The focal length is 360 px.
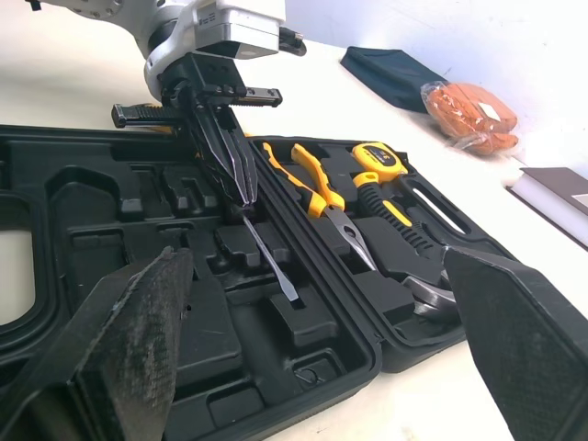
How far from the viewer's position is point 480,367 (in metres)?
0.081

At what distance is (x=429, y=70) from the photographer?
749mm

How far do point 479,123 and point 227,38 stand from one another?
0.488 m

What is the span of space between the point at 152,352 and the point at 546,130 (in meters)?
0.741

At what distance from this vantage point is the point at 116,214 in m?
0.225

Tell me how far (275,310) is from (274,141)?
0.181m

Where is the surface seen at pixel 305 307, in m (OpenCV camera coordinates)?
(0.006, 0.048, 0.204)

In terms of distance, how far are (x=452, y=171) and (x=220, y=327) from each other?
1.432 feet

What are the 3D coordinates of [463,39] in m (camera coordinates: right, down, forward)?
(0.337, -0.366, 0.717)

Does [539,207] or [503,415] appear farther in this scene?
[539,207]

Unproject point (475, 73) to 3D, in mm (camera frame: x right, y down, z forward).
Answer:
(354, -290, 704)

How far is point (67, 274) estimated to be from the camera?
0.585 feet

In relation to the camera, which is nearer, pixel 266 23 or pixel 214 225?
pixel 266 23

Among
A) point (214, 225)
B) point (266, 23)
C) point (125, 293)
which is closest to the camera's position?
point (125, 293)

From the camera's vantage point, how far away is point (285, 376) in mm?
176

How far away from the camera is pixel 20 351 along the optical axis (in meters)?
0.140

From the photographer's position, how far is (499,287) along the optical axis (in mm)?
74

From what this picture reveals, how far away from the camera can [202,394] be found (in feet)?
0.519

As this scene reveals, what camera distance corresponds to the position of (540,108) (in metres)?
0.623

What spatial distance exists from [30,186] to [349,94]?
52.3cm

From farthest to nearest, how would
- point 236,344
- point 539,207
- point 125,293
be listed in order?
point 539,207 > point 236,344 > point 125,293

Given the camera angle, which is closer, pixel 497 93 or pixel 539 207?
pixel 539 207

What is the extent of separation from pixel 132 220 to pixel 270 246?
8.7cm
